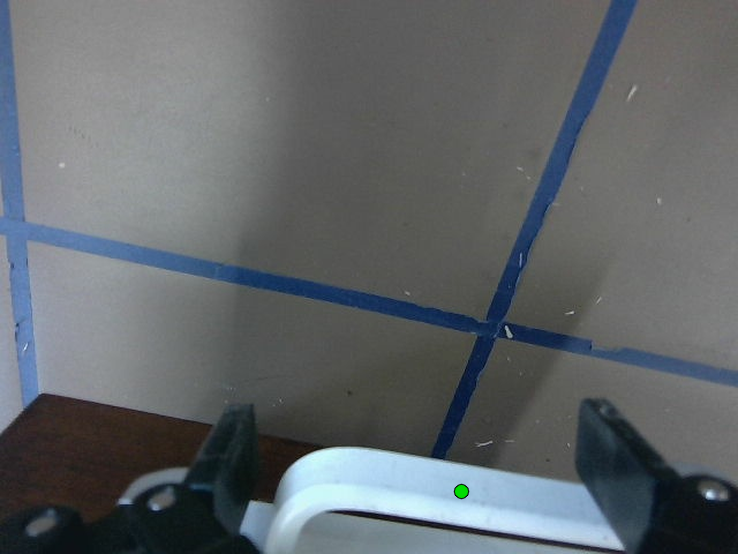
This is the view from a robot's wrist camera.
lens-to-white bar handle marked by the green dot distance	5.1 inches.
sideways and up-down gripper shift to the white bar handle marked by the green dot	0.4 inches right, 0.3 inches down.
